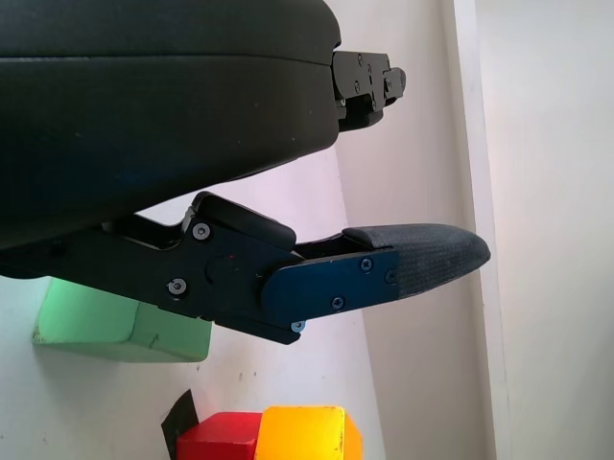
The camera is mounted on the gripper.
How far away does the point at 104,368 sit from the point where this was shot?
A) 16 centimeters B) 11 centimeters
A
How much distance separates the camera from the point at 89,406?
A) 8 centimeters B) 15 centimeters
B
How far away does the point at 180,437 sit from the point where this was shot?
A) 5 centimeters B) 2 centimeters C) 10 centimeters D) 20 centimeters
D
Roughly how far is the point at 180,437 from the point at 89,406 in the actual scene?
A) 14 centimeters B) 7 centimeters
B
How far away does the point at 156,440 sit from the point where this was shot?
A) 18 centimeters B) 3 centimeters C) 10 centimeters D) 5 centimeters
A
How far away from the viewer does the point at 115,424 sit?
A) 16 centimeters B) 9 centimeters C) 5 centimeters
A
